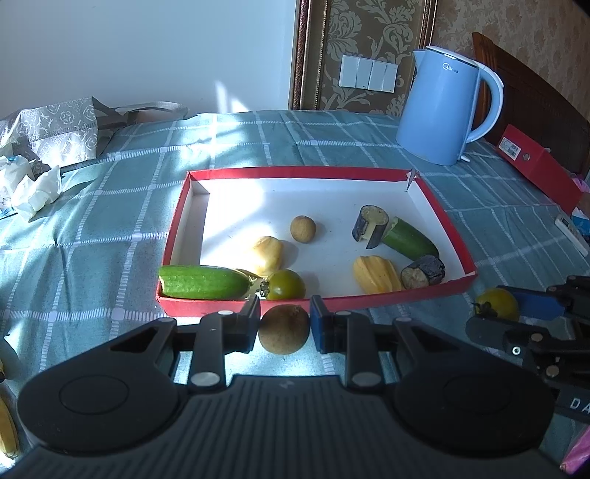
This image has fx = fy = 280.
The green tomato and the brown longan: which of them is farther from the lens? green tomato
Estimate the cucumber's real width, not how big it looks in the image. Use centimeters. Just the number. 2.9
